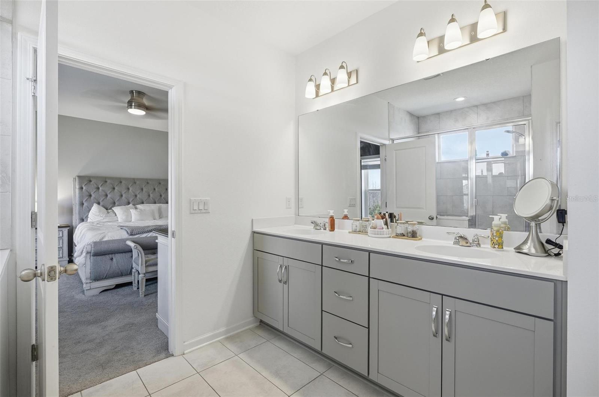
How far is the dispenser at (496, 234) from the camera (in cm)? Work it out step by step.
Opposite edges: (497, 215), (496, 250)
True size: about 20.3 cm
Size in the image = sqrt((497 - 496)^2 + (250 - 215)^2) = 35 px
Focal length: about 270 px
Distance from the camera = focal length * true size / size in the image = 270 * 20.3 / 35 = 156.6 cm
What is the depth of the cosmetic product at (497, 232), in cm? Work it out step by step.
Opposite edges: (497, 215), (496, 250)
True size: about 20.2 cm
Size in the image = sqrt((497 - 496)^2 + (250 - 215)^2) = 35 px
Distance from the camera = focal length * true size / size in the image = 270 * 20.2 / 35 = 155.8 cm
